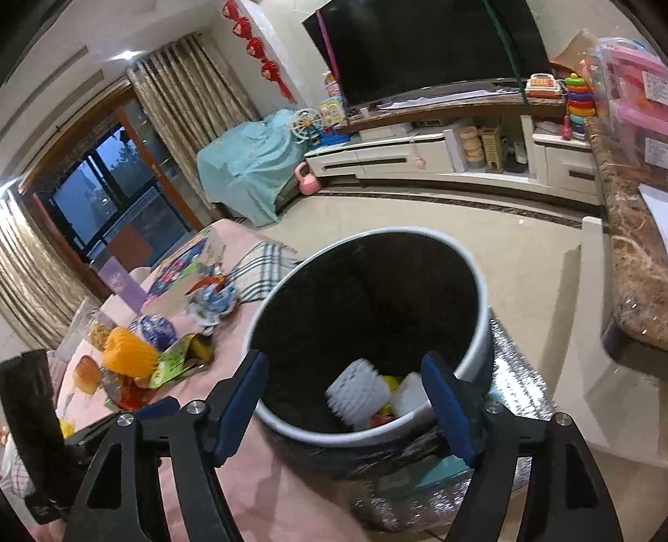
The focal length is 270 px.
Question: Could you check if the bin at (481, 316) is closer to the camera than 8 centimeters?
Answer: Nope.

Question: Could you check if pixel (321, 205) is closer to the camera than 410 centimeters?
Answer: Yep.

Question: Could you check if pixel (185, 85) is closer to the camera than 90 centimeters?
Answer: Nope.

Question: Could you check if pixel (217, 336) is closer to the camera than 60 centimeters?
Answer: Yep.

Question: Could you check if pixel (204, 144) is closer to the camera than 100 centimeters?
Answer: Nope.

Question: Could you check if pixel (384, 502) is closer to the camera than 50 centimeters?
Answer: Yep.

